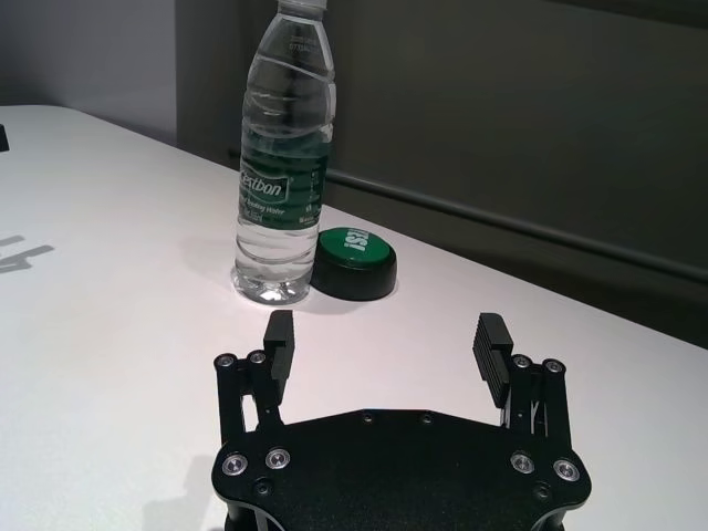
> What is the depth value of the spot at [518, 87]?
Along the camera's viewing axis, the spot at [518, 87] is 0.832 m out.
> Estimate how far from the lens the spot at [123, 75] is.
The range from the camera to the spot at [123, 75] is 0.688 m.
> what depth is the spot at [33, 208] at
As far as I can tell, the spot at [33, 208] is 0.423 m from the camera.
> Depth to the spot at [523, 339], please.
The estimated depth of the spot at [523, 339] from the camera is 0.378 m.
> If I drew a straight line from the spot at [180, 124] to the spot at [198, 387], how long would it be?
The 3D distance between the spot at [180, 124] and the spot at [198, 387] comes to 0.547 m.
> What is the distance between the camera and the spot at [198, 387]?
The spot at [198, 387] appears at a camera distance of 0.266 m.
